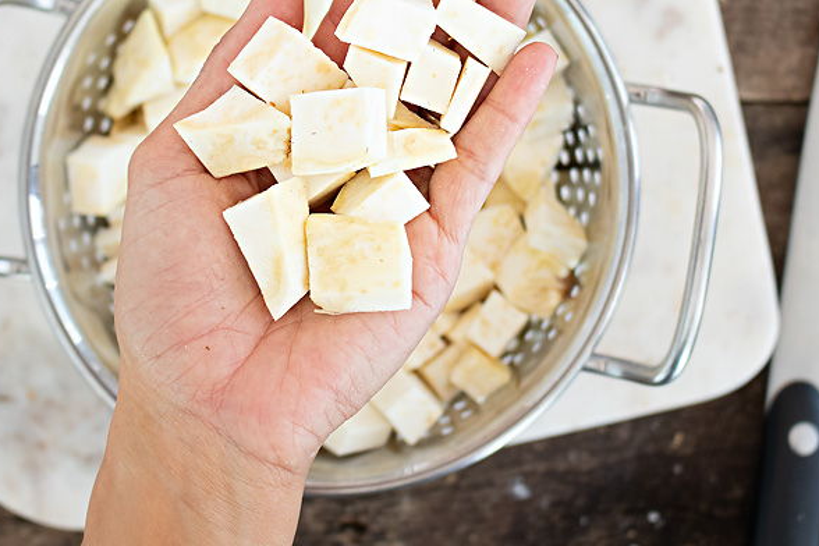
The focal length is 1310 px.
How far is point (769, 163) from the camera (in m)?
0.57
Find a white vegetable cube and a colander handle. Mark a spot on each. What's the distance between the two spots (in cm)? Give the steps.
White vegetable cube: at (273, 243), depth ≈ 42.0 cm
Colander handle: at (697, 244), depth ≈ 46.1 cm
Difference across the image ≈ 14.5 cm
Depth difference = 46.1 - 42.0 = 4.1 cm
Straight-line distance = √(difference across the image² + depth difference²) = √(14.5² + 4.1²) = 15.1 cm
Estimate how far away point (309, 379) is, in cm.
42.0
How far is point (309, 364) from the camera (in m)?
0.42
